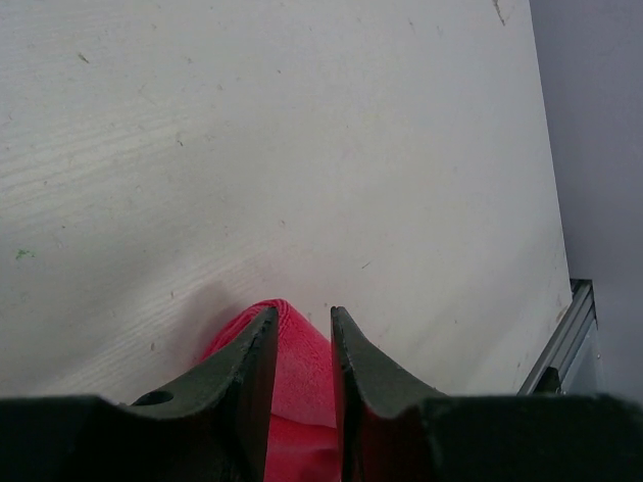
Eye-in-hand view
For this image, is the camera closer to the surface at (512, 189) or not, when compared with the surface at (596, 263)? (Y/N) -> Y
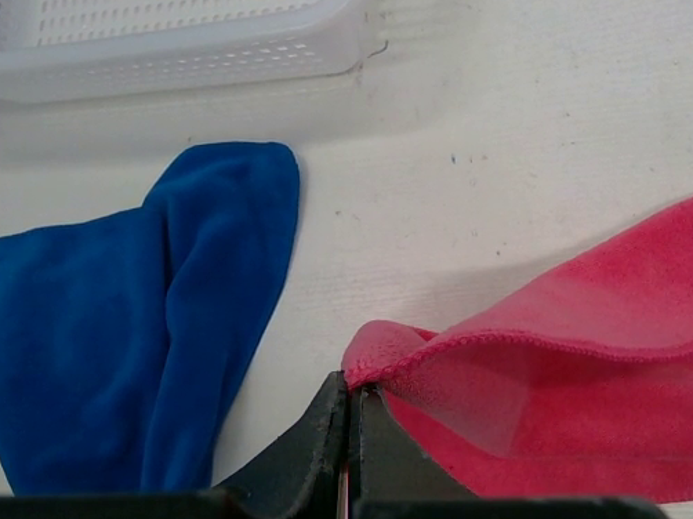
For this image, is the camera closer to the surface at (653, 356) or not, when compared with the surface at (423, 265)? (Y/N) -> Y
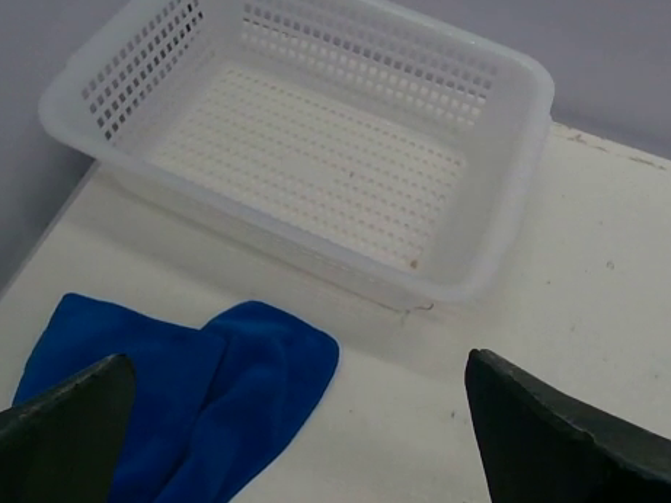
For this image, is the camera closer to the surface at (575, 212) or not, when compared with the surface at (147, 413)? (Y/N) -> N
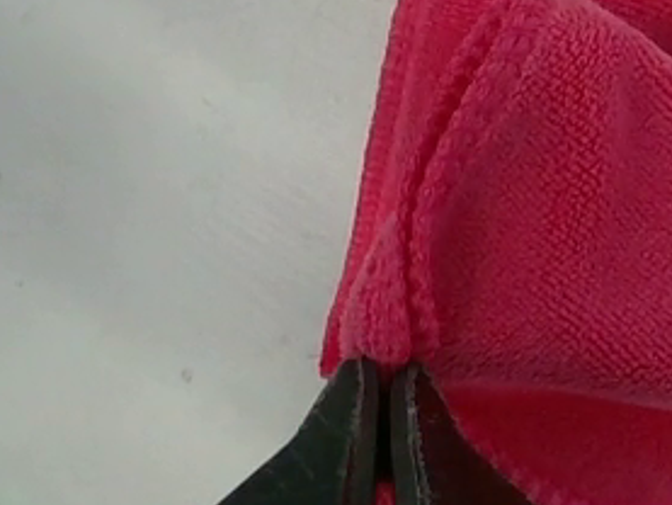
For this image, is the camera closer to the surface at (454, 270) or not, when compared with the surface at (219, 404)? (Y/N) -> Y
